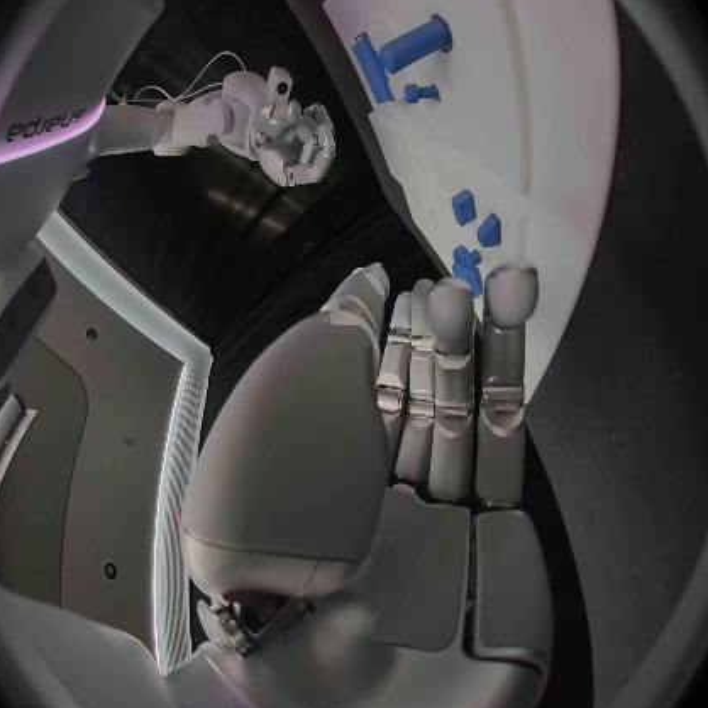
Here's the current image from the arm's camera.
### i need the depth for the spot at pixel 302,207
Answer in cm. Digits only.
80.4

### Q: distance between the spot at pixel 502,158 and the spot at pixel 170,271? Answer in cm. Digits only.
146.3

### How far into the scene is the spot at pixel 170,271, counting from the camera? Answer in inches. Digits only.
39.7

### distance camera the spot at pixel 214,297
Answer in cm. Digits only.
112.2

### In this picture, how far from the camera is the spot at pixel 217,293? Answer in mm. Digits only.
1101

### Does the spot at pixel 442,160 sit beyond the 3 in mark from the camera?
yes

